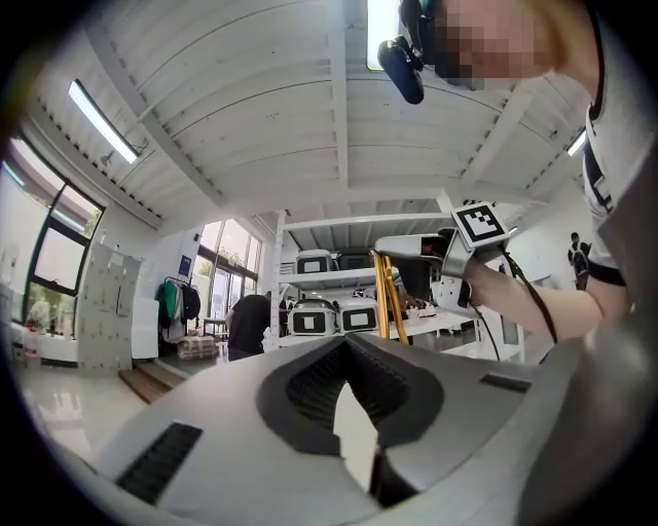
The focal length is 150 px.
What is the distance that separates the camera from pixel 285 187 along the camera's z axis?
6.426ft

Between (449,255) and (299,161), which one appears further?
(299,161)

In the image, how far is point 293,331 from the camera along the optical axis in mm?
979

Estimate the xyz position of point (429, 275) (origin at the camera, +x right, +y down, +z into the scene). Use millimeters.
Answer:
(149, 23, 231)

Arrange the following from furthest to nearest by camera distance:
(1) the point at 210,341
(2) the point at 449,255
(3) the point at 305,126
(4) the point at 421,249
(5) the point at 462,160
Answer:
1. (1) the point at 210,341
2. (5) the point at 462,160
3. (3) the point at 305,126
4. (4) the point at 421,249
5. (2) the point at 449,255

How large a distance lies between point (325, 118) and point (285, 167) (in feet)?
2.489

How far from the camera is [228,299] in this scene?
3863 millimetres

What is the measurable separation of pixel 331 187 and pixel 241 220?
3.856 metres

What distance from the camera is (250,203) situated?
1.929 m

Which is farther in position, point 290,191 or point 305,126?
point 290,191

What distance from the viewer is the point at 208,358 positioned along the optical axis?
196.7cm

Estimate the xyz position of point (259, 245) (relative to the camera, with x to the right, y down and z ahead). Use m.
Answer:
(-3.000, -0.655, 5.633)

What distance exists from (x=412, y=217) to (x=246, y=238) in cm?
542.2

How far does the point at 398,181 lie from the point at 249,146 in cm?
186.5

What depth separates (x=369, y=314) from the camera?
101.6 centimetres

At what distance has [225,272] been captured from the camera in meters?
3.947

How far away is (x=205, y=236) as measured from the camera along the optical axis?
323.6cm
